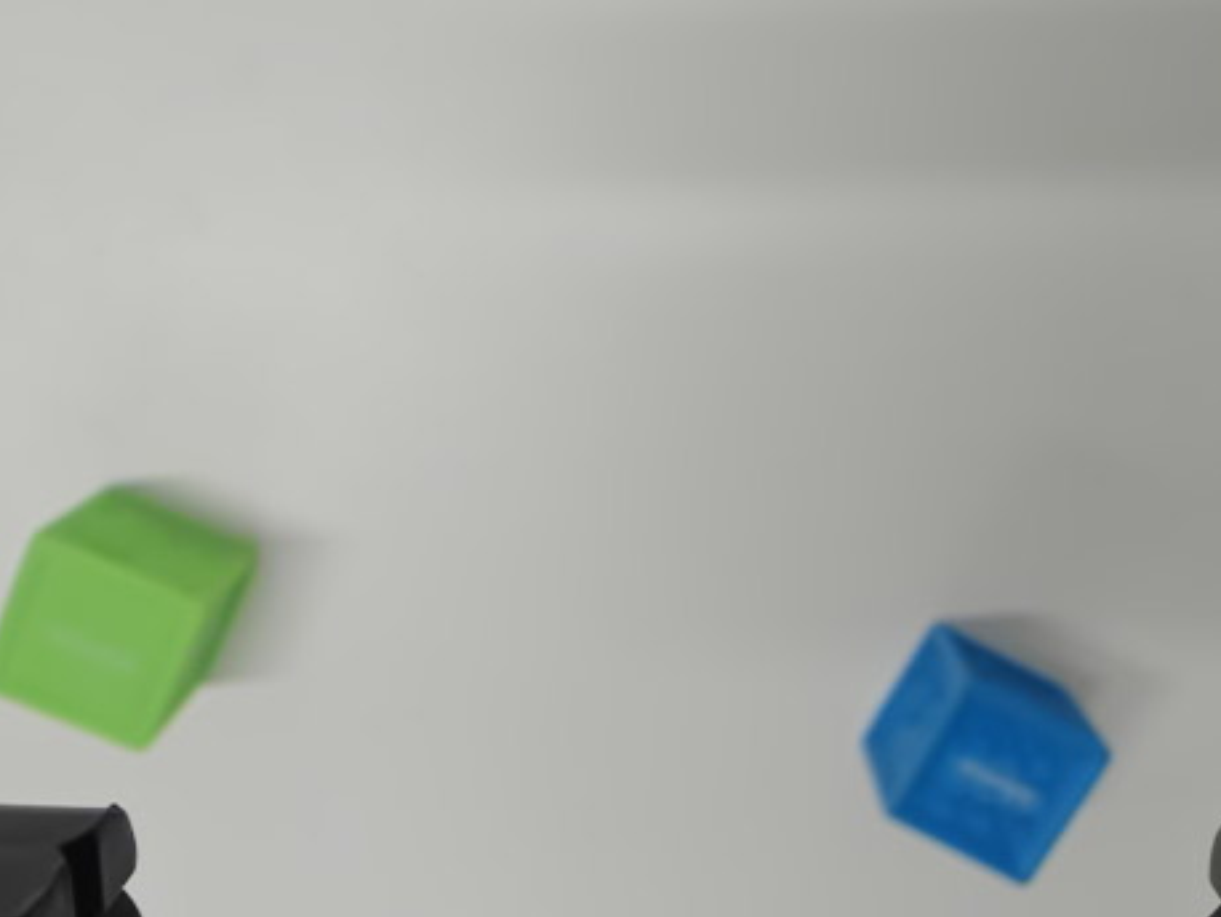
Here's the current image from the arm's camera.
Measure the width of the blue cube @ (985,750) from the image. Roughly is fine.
Approx. 7 cm
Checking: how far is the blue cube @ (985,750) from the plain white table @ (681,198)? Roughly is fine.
Approx. 20 cm
